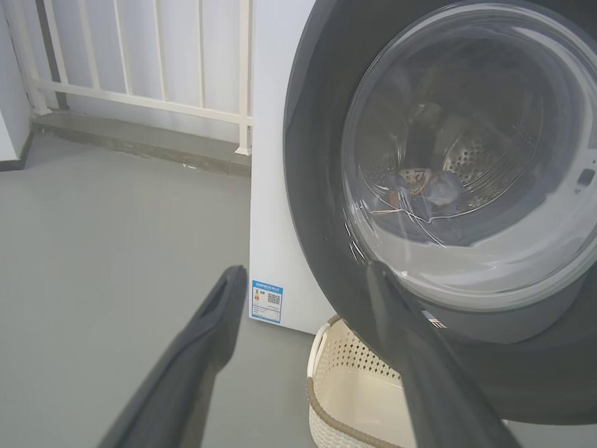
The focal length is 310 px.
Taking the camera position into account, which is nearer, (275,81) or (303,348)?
(275,81)

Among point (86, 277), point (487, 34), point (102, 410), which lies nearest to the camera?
point (487, 34)

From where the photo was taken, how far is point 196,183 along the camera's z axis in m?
1.278

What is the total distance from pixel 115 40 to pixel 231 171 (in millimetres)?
671

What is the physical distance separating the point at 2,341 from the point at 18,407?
0.177 metres

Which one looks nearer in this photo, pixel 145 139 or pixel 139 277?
pixel 139 277

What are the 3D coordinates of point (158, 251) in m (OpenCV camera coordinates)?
(-0.400, 0.079, 0.898)

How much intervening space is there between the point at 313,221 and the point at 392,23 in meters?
0.283

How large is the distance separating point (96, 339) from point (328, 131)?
623 millimetres

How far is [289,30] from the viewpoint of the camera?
38.6 centimetres

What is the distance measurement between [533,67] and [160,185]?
121.3 centimetres

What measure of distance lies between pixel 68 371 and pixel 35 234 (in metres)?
0.547

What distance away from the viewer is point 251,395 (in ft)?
1.862

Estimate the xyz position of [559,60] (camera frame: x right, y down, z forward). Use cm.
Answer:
(31.7, -19.9, 33.5)

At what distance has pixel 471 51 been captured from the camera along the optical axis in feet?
1.217

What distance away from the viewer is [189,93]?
124.8 cm

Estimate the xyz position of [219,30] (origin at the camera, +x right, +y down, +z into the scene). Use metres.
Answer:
(-0.287, -0.701, 1.091)

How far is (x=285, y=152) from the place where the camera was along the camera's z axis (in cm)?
45.4

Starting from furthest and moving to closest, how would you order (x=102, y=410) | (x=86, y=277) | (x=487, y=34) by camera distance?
(x=86, y=277)
(x=102, y=410)
(x=487, y=34)

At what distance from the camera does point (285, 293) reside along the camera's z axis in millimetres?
634

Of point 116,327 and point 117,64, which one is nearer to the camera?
point 116,327

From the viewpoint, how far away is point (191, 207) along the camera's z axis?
1.122m

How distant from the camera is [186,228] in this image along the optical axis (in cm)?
101.4
